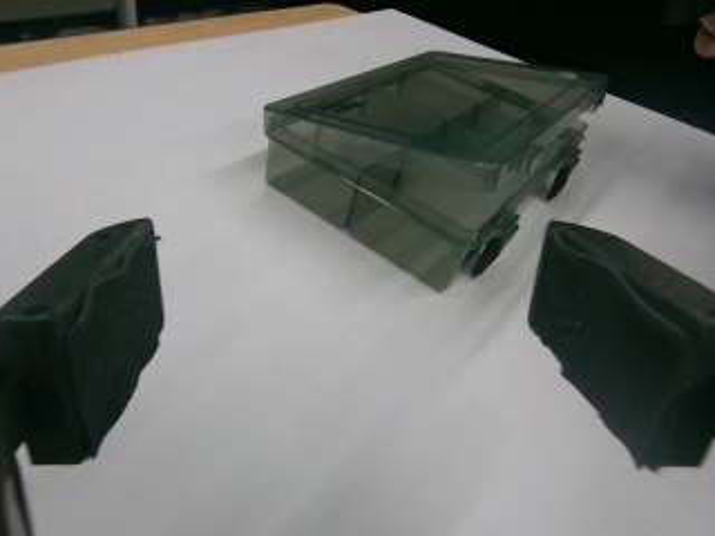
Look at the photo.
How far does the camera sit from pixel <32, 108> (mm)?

294 mm

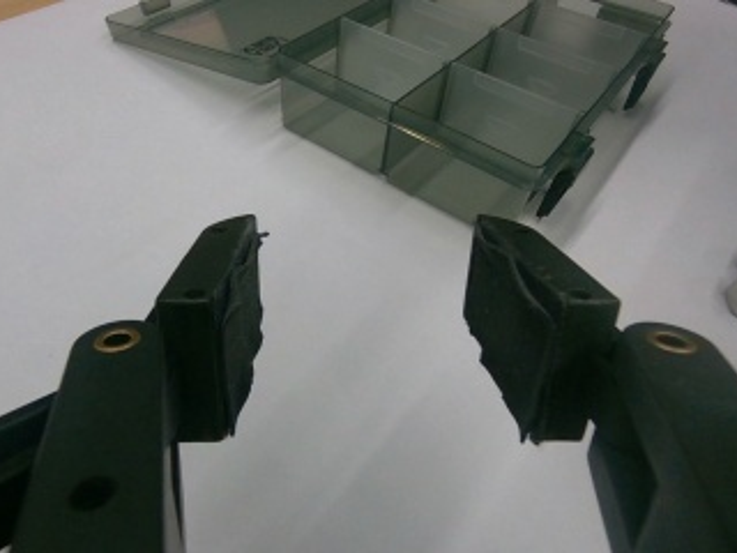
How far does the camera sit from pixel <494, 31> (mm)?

256 mm

